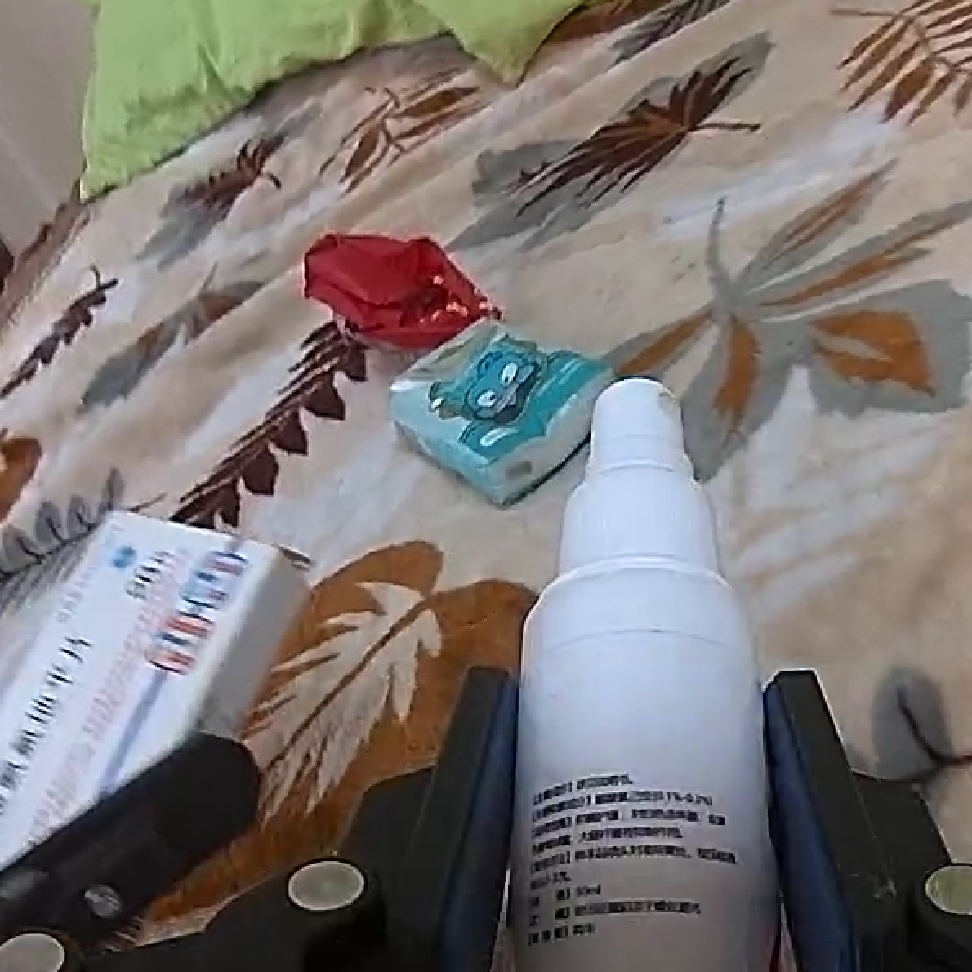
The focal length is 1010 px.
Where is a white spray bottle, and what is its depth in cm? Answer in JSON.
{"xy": [646, 869], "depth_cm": 9.4}
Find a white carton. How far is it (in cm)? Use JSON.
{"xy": [164, 633], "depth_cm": 16.7}
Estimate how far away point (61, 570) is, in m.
0.401
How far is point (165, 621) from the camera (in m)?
0.168
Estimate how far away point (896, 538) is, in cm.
24.3
